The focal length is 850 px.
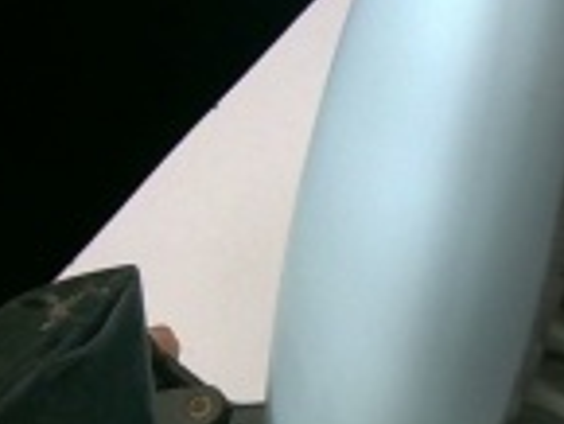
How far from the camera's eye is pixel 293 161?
47.5 cm

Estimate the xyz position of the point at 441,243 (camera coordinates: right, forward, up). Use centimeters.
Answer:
(1.4, 7.4, -0.3)

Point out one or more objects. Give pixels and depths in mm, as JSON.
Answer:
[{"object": "light blue hairbrush", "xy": [422, 223], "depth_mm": 75}]

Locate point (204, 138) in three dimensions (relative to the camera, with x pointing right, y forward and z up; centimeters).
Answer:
(-4.3, 53.4, 4.4)

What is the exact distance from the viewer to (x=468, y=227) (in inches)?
2.81

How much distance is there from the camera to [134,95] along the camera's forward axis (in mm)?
964

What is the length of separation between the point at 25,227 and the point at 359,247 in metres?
0.92

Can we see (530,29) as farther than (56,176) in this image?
No

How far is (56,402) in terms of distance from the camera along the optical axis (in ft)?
0.24

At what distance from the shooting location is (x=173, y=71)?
97.7 centimetres

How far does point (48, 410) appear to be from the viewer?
72 mm

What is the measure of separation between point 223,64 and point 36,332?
37.24 inches

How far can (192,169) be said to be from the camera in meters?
0.52

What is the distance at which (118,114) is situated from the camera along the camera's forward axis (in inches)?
37.93

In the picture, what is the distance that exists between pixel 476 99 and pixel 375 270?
0.70 inches
